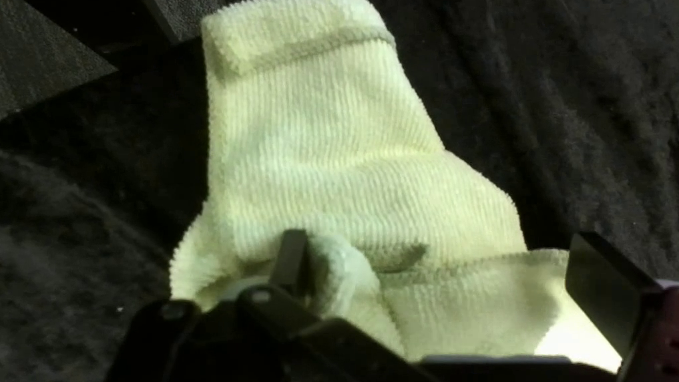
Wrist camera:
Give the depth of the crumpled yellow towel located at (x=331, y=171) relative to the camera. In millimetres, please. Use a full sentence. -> Along the camera's viewing axis, the crumpled yellow towel located at (x=331, y=171) is 169 mm out.
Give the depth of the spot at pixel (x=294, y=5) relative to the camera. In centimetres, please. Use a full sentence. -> The distance between the lens and the spot at pixel (x=294, y=5) is 17.7 cm.
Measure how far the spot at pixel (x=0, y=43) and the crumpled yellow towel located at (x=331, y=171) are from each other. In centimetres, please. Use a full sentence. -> The real-world distance between the spot at pixel (x=0, y=43) and the crumpled yellow towel located at (x=331, y=171) is approximately 112.6 cm.
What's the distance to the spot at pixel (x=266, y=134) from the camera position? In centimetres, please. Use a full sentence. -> The depth of the spot at pixel (x=266, y=134) is 17.1 cm.
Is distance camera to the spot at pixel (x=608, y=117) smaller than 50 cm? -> yep
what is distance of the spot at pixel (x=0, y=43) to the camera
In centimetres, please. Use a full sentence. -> From where the picture was taken, the spot at pixel (x=0, y=43) is about 100.8 cm away.
